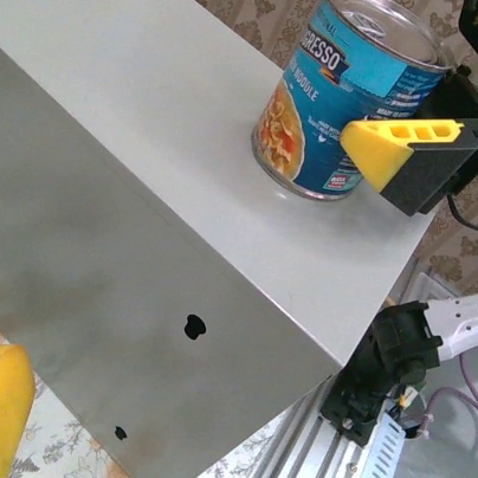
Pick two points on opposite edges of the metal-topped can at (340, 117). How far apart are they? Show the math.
Physical size ≈ 12.9 cm
Edge pixels: (299, 193), (401, 7)
Apparent size = sqrt((401 - 299)^2 + (193 - 7)^2) = 212 px
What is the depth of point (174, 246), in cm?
26.4
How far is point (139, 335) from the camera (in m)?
0.328
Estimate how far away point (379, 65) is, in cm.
24.0
